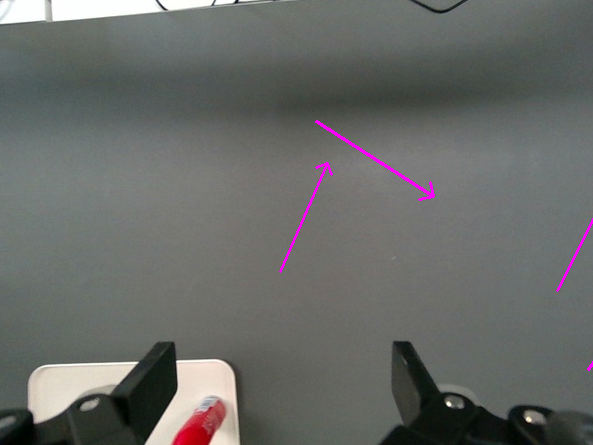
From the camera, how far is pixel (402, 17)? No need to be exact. About 619mm.
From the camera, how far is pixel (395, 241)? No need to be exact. About 618mm.
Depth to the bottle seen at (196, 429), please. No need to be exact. About 538mm.
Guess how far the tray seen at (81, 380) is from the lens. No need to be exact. About 661mm.
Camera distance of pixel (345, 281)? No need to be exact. About 624mm.
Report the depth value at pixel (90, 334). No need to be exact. About 660mm.
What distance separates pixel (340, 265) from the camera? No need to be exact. About 625mm.
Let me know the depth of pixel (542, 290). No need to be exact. About 597mm.
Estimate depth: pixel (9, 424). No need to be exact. About 94mm.
